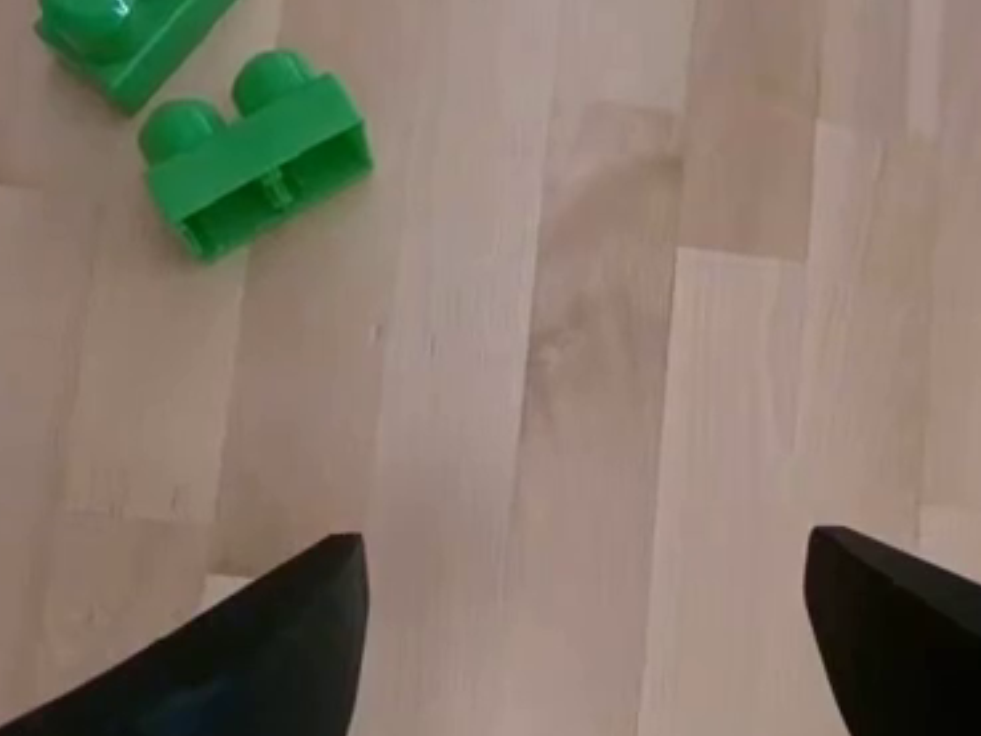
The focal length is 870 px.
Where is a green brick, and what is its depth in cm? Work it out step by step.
Pixel: (248, 171)
Endpoints: (154, 201), (349, 98)
Size in pixels = sqrt((349 - 154)^2 + (201 - 98)^2) = 221 px
Actual size ≈ 6.3 cm
Depth = focal length * actual size / size in pixels = 870 * 6.3 / 221 = 24.8 cm
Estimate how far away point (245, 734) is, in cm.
6.8
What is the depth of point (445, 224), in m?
0.285
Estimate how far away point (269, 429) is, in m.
0.272
